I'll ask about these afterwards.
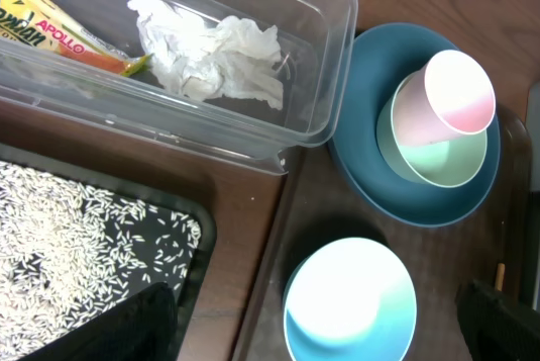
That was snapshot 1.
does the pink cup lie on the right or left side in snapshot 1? Right
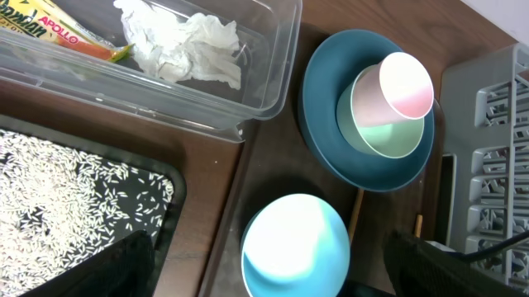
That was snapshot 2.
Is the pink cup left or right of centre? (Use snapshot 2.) Right
